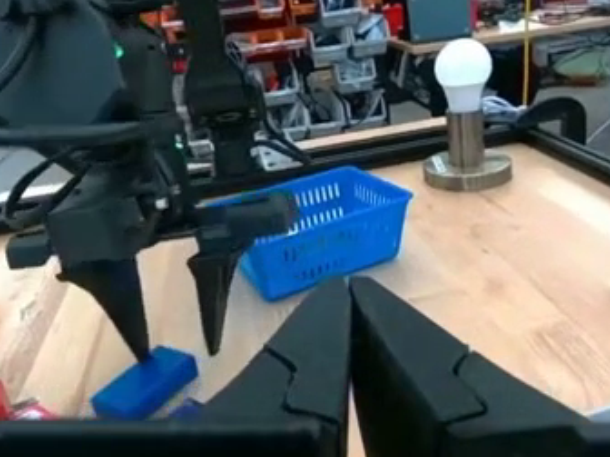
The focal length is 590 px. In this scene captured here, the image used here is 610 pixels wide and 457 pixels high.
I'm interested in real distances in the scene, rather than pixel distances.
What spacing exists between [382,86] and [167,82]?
198.7 centimetres

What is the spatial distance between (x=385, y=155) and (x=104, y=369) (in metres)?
0.442

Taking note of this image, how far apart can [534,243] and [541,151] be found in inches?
9.65

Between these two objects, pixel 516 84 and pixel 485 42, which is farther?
pixel 516 84

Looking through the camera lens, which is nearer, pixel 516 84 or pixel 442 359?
pixel 442 359

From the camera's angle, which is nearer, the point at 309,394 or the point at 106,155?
the point at 309,394

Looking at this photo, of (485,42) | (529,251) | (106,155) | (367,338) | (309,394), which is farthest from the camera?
(485,42)

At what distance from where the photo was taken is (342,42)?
7.069ft

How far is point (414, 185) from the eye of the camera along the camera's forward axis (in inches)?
26.28

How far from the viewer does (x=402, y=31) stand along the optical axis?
7.175 feet

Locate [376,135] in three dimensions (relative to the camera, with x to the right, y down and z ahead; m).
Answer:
(0.100, -0.132, 0.828)

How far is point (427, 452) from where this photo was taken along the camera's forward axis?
0.064 meters

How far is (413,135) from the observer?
2.534 feet

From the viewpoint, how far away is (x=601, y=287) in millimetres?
435

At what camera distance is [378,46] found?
2100mm

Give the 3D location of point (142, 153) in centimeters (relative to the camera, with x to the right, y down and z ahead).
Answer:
(-9.3, -4.3, 33.3)

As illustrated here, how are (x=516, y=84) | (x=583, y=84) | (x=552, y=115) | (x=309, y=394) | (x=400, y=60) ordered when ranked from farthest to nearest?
1. (x=583, y=84)
2. (x=516, y=84)
3. (x=400, y=60)
4. (x=552, y=115)
5. (x=309, y=394)

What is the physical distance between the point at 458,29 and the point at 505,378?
2.246 meters

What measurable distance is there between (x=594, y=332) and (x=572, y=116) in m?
0.455

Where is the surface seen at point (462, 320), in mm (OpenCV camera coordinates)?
(110, 64, 421)

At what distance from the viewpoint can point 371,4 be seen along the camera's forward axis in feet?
7.038

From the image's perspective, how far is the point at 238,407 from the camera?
6.1 cm

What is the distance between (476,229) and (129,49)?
0.364m
